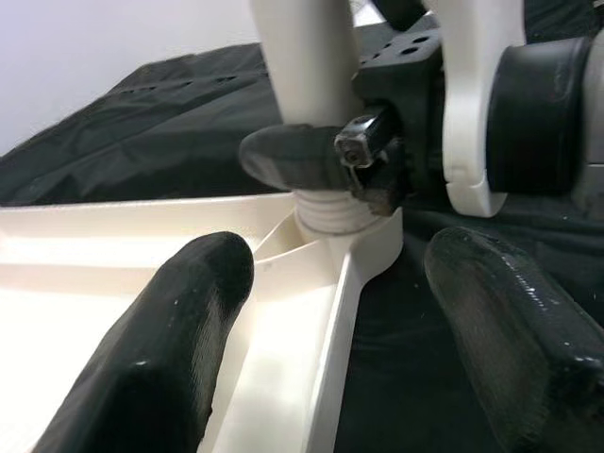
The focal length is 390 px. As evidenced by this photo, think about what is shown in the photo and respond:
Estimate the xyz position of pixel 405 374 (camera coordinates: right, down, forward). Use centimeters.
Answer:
(4.2, 6.4, 16.5)

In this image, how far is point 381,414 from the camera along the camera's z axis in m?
0.15

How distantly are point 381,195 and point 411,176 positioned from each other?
1.3 cm

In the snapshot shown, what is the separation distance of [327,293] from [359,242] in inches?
1.25

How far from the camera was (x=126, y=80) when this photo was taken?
587 millimetres

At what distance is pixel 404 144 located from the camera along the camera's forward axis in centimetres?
13.0

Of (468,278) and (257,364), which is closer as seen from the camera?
(468,278)

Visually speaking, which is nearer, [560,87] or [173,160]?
[560,87]

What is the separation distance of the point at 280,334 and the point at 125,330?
0.423 feet

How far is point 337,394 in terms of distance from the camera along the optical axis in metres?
0.15

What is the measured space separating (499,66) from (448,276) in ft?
0.21

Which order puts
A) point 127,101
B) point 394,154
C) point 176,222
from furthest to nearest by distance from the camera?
point 127,101
point 176,222
point 394,154

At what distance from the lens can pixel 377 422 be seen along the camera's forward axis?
0.498 feet

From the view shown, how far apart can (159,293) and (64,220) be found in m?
0.27

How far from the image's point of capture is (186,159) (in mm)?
327

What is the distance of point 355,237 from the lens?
0.601 ft

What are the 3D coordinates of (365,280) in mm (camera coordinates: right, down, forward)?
(30, 28, 198)

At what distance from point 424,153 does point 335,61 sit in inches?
2.00

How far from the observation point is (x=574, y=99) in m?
0.10

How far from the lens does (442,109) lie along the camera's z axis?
0.12 m

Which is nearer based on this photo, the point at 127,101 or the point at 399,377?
the point at 399,377

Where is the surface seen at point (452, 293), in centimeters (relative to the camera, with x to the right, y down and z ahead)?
(3.3, 1.5, 8.7)

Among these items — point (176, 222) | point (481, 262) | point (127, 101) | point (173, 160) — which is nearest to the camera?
point (481, 262)
